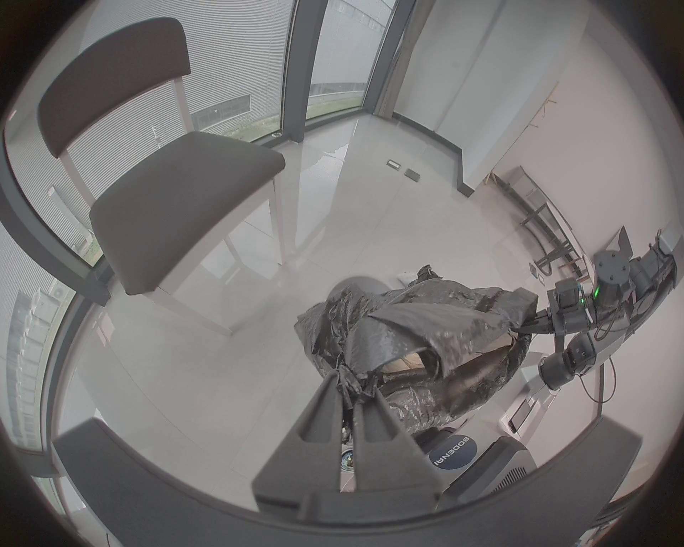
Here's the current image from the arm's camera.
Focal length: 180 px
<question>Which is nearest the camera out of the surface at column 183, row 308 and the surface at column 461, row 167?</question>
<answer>surface at column 183, row 308</answer>
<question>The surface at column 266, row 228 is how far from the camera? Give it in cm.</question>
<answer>77.4</answer>
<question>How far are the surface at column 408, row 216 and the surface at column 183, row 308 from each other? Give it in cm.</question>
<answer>109.7</answer>
